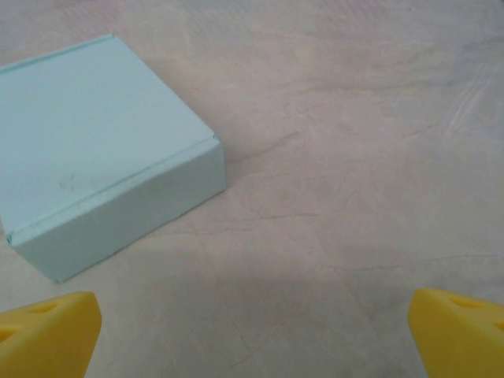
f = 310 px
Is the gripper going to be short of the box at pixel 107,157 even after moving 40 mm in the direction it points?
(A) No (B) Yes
(B) Yes
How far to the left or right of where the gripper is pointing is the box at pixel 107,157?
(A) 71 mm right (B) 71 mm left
(B) 71 mm left
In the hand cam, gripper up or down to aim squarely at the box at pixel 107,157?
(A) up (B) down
(A) up
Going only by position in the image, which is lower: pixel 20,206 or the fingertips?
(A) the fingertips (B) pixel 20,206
(A) the fingertips
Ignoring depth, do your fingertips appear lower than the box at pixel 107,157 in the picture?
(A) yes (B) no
(A) yes
